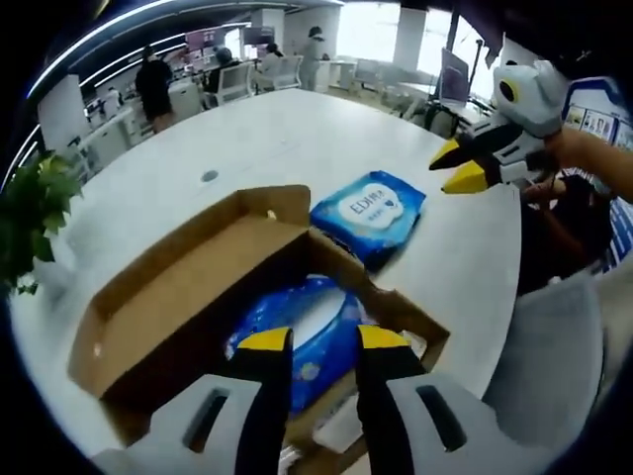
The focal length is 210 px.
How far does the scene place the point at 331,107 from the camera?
696 mm

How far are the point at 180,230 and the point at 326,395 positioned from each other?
0.26 m

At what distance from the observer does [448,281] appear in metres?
0.26

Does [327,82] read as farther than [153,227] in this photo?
Yes

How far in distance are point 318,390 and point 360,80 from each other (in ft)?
16.54

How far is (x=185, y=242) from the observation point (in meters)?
0.24

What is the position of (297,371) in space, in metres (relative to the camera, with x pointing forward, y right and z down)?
(0.142, -0.022, 0.109)

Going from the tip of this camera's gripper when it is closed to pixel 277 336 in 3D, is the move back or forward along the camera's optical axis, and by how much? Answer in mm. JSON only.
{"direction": "back", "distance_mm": 33}

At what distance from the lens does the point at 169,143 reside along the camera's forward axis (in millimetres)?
503

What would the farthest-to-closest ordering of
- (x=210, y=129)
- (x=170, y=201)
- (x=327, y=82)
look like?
(x=327, y=82), (x=210, y=129), (x=170, y=201)

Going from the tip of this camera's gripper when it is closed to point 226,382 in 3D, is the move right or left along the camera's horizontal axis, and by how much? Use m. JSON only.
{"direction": "left", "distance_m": 0.030}

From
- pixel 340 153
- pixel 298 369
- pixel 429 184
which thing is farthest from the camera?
pixel 340 153

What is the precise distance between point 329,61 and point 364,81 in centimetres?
90.1

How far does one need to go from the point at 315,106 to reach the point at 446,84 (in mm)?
542

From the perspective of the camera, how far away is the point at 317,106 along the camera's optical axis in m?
0.70

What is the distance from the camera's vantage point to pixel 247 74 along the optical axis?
1.88 m

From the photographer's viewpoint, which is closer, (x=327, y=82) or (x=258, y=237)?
(x=258, y=237)

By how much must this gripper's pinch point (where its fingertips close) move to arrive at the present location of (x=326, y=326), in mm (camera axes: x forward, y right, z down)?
(36, 4, 24)

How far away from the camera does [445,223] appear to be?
0.33 m

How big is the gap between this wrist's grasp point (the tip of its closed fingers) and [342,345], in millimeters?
59

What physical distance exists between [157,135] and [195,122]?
0.18 m

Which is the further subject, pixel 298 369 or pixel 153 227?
pixel 153 227

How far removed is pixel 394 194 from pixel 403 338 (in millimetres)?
265

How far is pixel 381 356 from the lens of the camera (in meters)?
0.08

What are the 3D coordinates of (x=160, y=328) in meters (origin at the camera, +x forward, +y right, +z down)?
(0.121, -0.136, 0.077)

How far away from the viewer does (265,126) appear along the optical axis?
547 mm

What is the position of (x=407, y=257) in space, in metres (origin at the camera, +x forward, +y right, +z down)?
(0.280, 0.119, 0.031)
